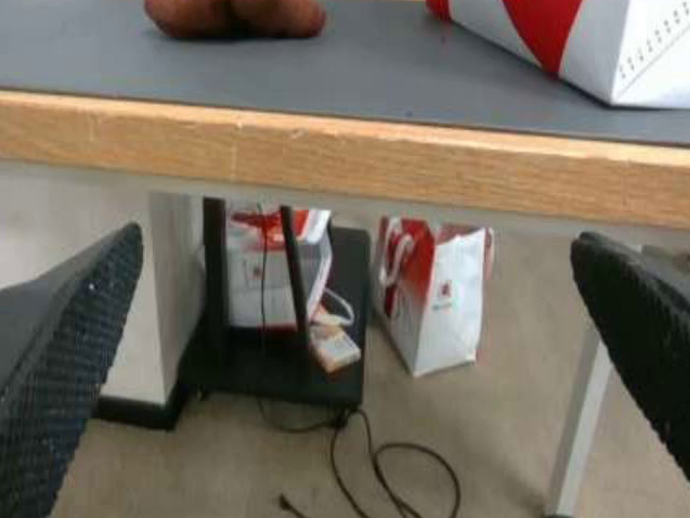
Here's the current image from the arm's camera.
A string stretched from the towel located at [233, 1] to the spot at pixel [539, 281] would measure 151 cm.
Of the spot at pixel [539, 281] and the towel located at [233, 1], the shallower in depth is the towel located at [233, 1].
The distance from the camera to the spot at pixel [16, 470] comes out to 8 cm.
